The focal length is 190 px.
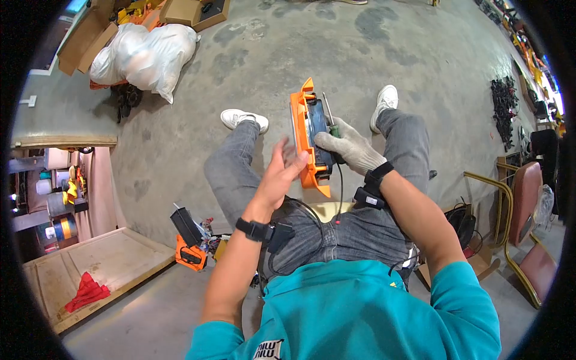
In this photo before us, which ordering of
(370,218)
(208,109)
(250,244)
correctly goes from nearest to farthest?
1. (250,244)
2. (370,218)
3. (208,109)

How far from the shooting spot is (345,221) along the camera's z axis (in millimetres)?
396

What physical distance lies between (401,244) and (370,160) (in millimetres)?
200

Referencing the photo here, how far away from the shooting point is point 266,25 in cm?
70.7

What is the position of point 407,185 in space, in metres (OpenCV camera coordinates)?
(0.224, 0.010, 0.295)

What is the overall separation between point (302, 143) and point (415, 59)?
0.793 m

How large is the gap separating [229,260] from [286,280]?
128mm

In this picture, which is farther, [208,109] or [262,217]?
[208,109]

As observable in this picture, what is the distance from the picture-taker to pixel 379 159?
330 mm

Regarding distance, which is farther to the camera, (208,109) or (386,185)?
(208,109)

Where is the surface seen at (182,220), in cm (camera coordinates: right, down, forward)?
(-52.8, 20.3, 79.9)

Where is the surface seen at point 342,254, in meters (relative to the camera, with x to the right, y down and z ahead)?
(0.107, 0.147, 0.329)

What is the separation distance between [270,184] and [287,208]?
0.509 ft

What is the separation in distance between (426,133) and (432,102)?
485mm

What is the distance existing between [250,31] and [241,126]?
0.579 m

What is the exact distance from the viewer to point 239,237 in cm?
30.2

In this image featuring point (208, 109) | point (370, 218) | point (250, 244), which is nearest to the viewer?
point (250, 244)

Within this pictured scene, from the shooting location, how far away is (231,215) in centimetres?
41.9

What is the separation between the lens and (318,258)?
0.339m

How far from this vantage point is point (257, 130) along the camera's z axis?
71.5 cm

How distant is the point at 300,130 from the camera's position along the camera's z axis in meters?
0.355

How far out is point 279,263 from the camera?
1.216ft

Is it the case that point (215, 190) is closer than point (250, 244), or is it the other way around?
point (250, 244)
